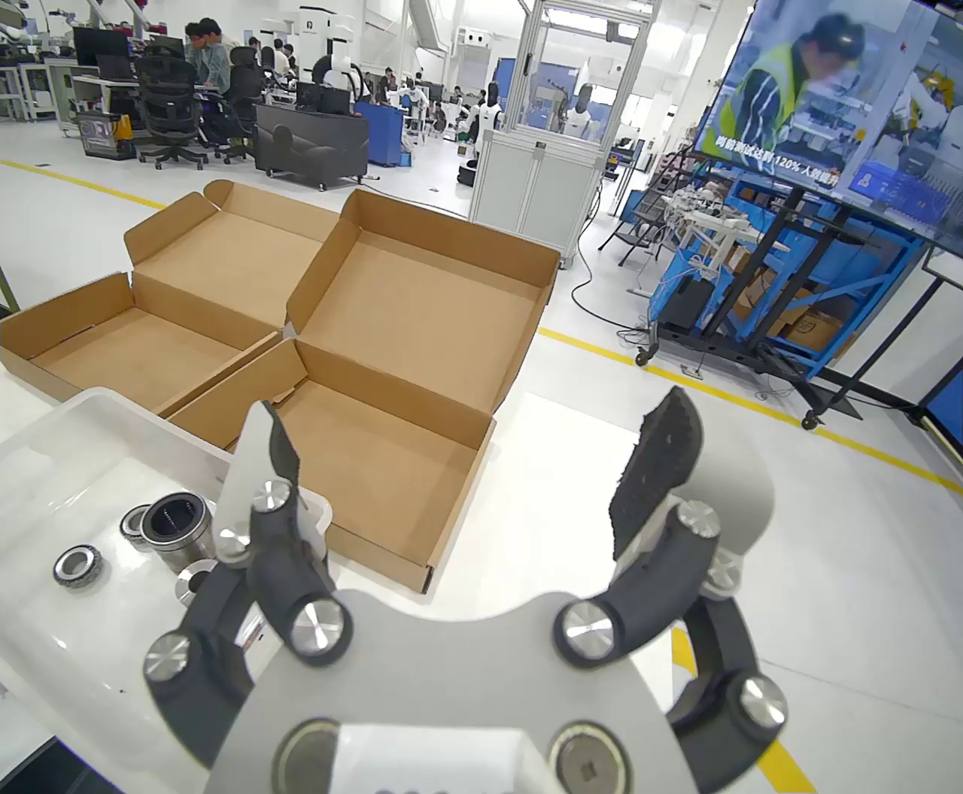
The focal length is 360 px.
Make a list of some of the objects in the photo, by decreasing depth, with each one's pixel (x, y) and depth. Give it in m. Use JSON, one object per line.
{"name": "black office chair", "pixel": [235, 116], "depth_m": 3.025}
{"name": "black computer monitor", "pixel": [310, 96], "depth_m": 2.702}
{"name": "black office chair", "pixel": [170, 110], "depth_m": 2.697}
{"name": "black computer monitor", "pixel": [176, 44], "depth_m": 2.690}
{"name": "brown cardboard box", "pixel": [750, 297], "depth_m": 1.967}
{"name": "brown cardboard box", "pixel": [739, 256], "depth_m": 1.934}
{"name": "brown cardboard box", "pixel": [815, 330], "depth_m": 1.855}
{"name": "brown cardboard box", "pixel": [244, 250], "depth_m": 0.611}
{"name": "brown cardboard box", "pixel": [159, 346], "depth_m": 0.536}
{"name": "brown cardboard box", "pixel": [413, 325], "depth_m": 0.510}
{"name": "metal bearing ring", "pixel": [131, 525], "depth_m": 0.338}
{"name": "metal cylinder", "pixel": [177, 525], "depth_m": 0.316}
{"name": "metal cylinder", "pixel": [189, 580], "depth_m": 0.282}

